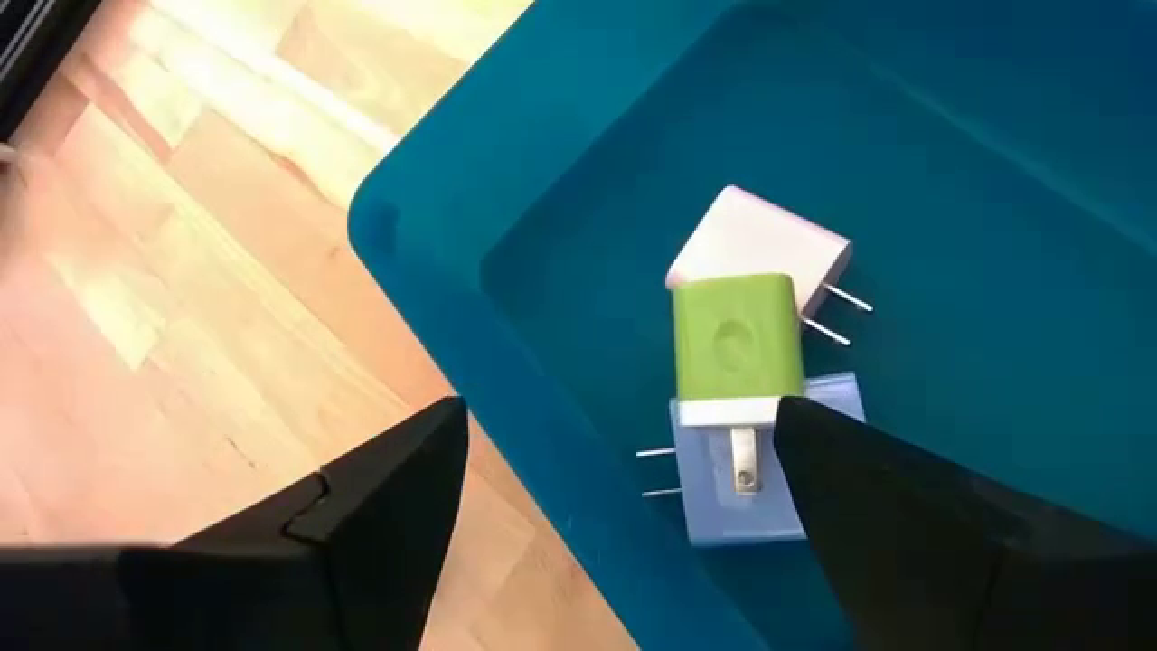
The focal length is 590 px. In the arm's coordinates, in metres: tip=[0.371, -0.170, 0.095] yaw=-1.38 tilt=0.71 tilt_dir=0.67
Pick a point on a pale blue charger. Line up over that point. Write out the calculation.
Pale blue charger: pixel (714, 514)
Where the gripper would land: (705, 441)
Offset right in the image ≈ 0.001 m
Offset up in the image ≈ -0.022 m
Image right, in the arm's axes = (cos(yaw), sin(yaw)) = (cos(-1.38), sin(-1.38)) = (0.190, -0.982)
Image up, in the arm's axes = (-sin(yaw), cos(yaw)) = (0.982, 0.190)
Move = offset right × image right + offset up × image up = 0.001 × (0.190, -0.982) + (-0.022) × (0.982, 0.190) = (-0.021, -0.005) m
Target = tip + move = (0.371, -0.170) + (-0.021, -0.005) = (0.350, -0.175) m
Length of the move = √((-0.021)² + (-0.005)²) = 0.022 m
Lined up before the move (within 0.02 m)? 0.022 ≥ 0.02, so no
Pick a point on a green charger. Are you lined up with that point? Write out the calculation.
Green charger: pixel (736, 340)
Where the gripper would land: (705, 441)
Offset right in the image ≈ 0.013 m
Offset up in the image ≈ 0.026 m
Image right, in the arm's axes = (cos(yaw), sin(yaw)) = (cos(-1.38), sin(-1.38)) = (0.190, -0.982)
Image up, in the arm's axes = (-sin(yaw), cos(yaw)) = (0.982, 0.190)
Move = offset right × image right + offset up × image up = 0.013 × (0.190, -0.982) + 0.026 × (0.982, 0.190) = (0.028, -0.008) m
Target = tip + move = (0.371, -0.170) + (0.028, -0.008) = (0.399, -0.178) m
Length of the move = √(0.028² + (-0.008)²) = 0.029 m
Lined up (within 0.02 m)? 0.029 ≥ 0.02, so no
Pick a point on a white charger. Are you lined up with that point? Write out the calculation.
White charger: pixel (760, 245)
Where the gripper would land: (705, 441)
Offset right in the image ≈ 0.021 m
Offset up in the image ≈ 0.060 m
Image right, in the arm's axes = (cos(yaw), sin(yaw)) = (cos(-1.38), sin(-1.38)) = (0.190, -0.982)
Image up, in the arm's axes = (-sin(yaw), cos(yaw)) = (0.982, 0.190)
Move = offset right × image right + offset up × image up = 0.021 × (0.190, -0.982) + 0.060 × (0.982, 0.190) = (0.063, -0.009) m
Target = tip + move = (0.371, -0.170) + (0.063, -0.009) = (0.434, -0.179) m
Length of the move = √(0.063² + (-0.009)²) = 0.064 m
Lined up (within 0.02 m)? 0.064 ≥ 0.02, so no
